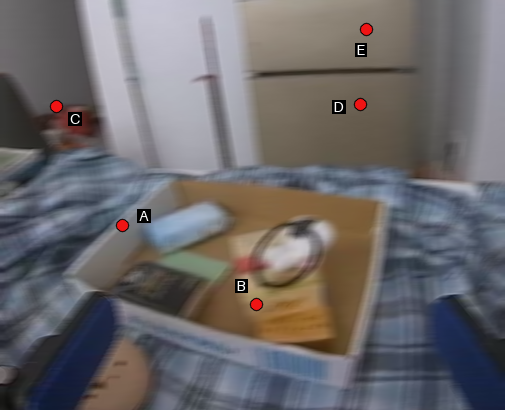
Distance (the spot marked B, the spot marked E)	96.9 cm
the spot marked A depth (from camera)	36.0 cm
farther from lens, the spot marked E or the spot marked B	the spot marked E
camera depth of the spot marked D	109.1 cm
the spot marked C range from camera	304.0 cm
